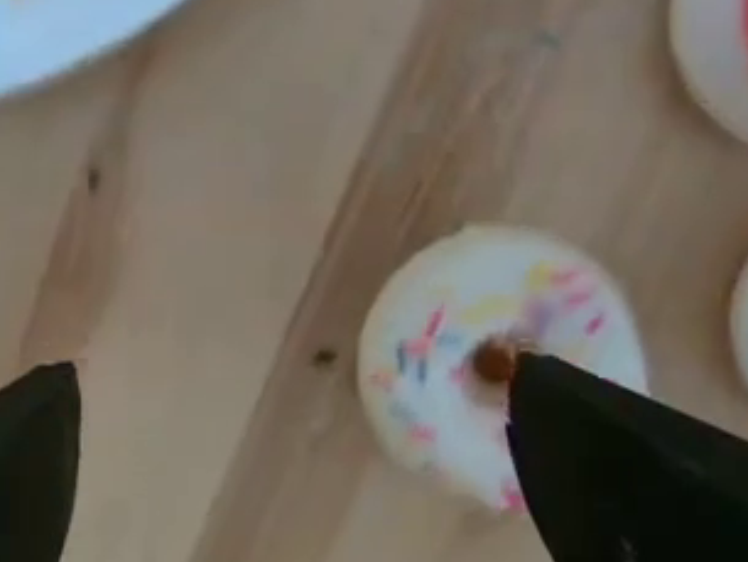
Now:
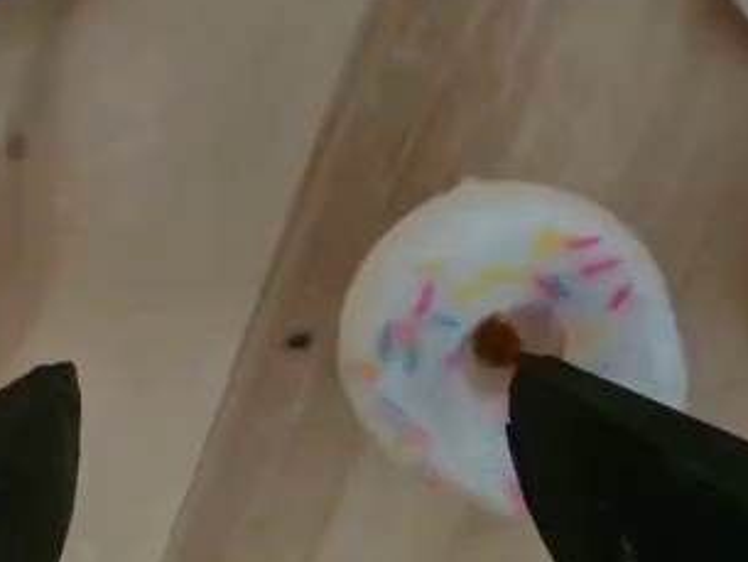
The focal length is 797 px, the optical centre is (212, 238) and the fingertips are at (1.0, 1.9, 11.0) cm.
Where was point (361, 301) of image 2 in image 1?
[378, 324]
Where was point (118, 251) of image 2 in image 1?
[173, 272]
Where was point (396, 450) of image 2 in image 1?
[405, 452]
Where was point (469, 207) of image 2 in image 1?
[472, 246]
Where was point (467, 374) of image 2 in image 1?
[468, 386]
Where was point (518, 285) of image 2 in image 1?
[512, 311]
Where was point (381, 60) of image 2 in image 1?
[400, 126]
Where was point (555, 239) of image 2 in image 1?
[543, 273]
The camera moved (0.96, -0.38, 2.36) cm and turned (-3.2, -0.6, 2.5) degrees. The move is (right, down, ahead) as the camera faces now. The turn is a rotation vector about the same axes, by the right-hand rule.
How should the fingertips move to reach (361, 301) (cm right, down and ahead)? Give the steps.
Match in image 1: (378, 324)
Lens distortion: small
Without the rotation = (378, 324) rotated by (3.2, 0.6, -2.5) degrees = (389, 272)
Disparity in y = 272 - 301 = -29 px
Pixels from centre = 272 - 238 = 34 px
Depth = (focal length * move down - pixels from centre * move ahead) / disparity = (797 * (-0.38) - 34 * 2.36) / (-29) = (-302.86 - 80.24) / (-29) = -383.1 / (-29) = 13.2 cm
Right of the camera = (x - centre x) * depth / focal length = (361 - 212) * 13.2 / 797 = 2.5 cm
Down from the camera = (y - centre y) * depth / focal length = (301 - 238) * 13.2 / 797 = 1.0 cm
Offset = (right, down, depth) - fingertips = (2.5, 1.0, 13.2) - (1.0, 1.9, 11.0) = (1.5, -0.9, 2.2) cm
Would closing now pinch that exact spot? no
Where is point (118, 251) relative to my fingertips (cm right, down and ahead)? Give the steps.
Match in image 1: (173, 272)
Lens distortion: small
Without the rotation = (173, 272) rotated by (3.2, 0.6, -2.5) degrees = (182, 229)
Disparity in x = 182 - 118 = 64 px
Pixels from centre = 182 - 212 = -30 px
Depth = (focal length * move right - pixels from centre * move ahead) / disparity = (797 * 0.96 - (-30) * 2.36) / 64 = (765.12 - (-70.8)) / 64 = 835.92 / 64 = 13.1 cm
Right of the camera = (x - centre x) * depth / focal length = (118 - 212) * 13.1 / 797 = -1.5 cm
Down from the camera = (y - centre y) * depth / focal length = (251 - 238) * 13.1 / 797 = 0.2 cm
Offset = (right, down, depth) - fingertips = (-1.5, 0.2, 13.1) - (1.0, 1.9, 11.0) = (-2.5, -1.7, 2.1) cm
Would closing now pinch that exact spot? no
